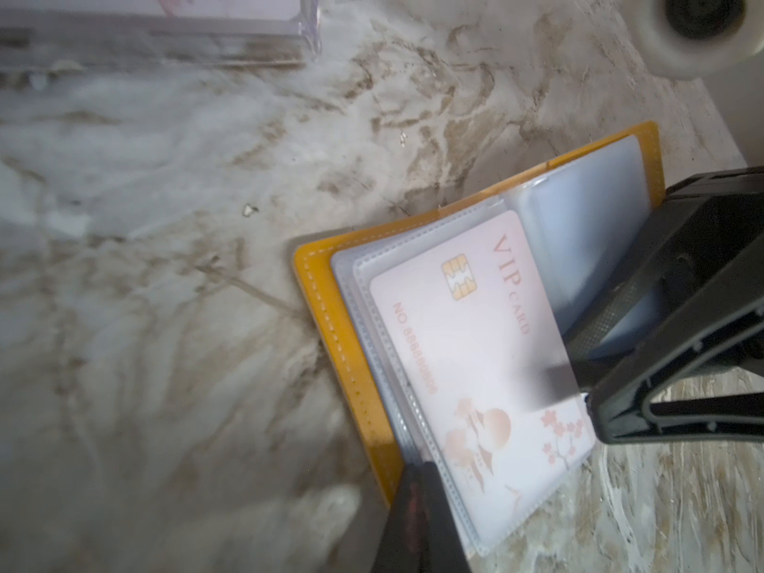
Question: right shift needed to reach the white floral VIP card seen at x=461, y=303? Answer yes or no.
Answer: yes

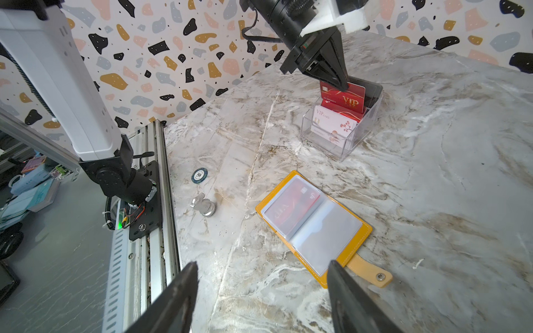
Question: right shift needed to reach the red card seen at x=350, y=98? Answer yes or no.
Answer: yes

